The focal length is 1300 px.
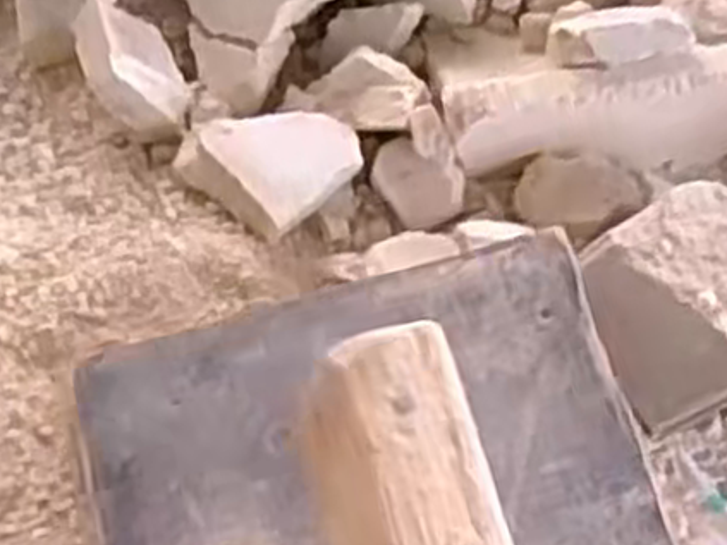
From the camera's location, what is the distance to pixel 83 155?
712 mm

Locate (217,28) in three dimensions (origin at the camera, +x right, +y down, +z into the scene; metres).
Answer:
(-0.083, -0.139, 0.730)

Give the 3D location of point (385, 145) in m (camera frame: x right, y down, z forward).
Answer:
(0.012, -0.071, 0.721)

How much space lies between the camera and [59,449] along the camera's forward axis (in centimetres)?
61.0

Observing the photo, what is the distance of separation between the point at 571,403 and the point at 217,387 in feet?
0.535

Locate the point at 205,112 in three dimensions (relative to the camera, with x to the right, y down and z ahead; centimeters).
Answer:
(-8.9, -9.0, 72.7)

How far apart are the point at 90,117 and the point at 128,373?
7.39 inches

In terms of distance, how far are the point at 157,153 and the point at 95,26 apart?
0.077 m

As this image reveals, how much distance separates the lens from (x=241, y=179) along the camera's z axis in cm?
67.8

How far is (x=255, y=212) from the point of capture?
685 millimetres

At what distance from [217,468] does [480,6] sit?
1.092 ft

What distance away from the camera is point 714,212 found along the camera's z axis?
0.657 metres

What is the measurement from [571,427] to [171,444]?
7.18 inches

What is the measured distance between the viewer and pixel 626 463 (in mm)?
591

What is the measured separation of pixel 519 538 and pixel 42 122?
353 millimetres

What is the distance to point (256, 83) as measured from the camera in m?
0.723

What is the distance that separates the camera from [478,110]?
67.8 cm

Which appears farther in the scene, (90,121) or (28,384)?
(90,121)

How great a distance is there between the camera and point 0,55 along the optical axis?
75.2 centimetres
